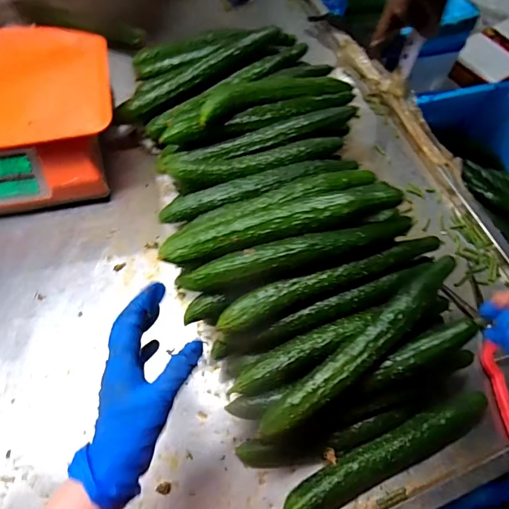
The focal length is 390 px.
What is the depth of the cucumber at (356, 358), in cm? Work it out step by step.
Edges: (261, 438), (454, 265)
Physical size ≈ 26.6 cm
Size in the image = √((454 − 261)² + (438 − 265)²) = 259 px
Depth = focal length × physical size / size in the image = 390 × 26.6 / 259 = 40.1 cm
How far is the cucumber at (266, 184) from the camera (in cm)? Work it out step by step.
Edges: (161, 221), (353, 161)
Physical size ≈ 27.1 cm
Size in the image = √((353 − 161)² + (221 − 161)²) = 201 px
Depth = focal length × physical size / size in the image = 390 × 27.1 / 201 = 52.6 cm
